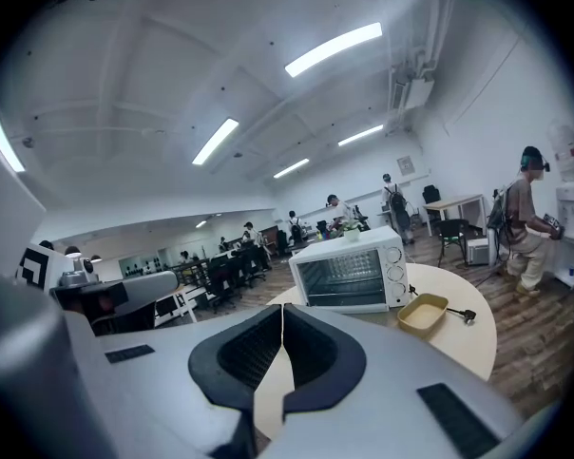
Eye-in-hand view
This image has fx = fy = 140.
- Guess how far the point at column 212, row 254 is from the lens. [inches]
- 196.3 inches
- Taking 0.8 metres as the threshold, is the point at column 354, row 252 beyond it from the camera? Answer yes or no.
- no
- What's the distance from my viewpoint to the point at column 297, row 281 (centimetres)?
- 58.6 centimetres
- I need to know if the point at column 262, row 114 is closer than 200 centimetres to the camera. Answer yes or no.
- no
